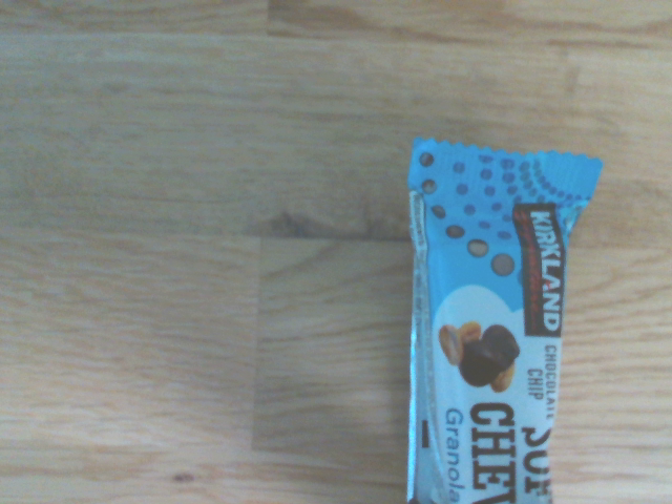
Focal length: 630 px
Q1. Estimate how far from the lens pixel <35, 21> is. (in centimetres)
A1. 17.8 cm

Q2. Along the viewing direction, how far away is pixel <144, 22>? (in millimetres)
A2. 178 mm

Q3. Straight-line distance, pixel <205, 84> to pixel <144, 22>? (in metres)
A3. 0.024 m

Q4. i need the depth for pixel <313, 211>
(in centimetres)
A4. 17.2 cm

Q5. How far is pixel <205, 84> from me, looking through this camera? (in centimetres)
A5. 17.6 cm

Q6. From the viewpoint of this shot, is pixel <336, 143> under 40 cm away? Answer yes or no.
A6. yes

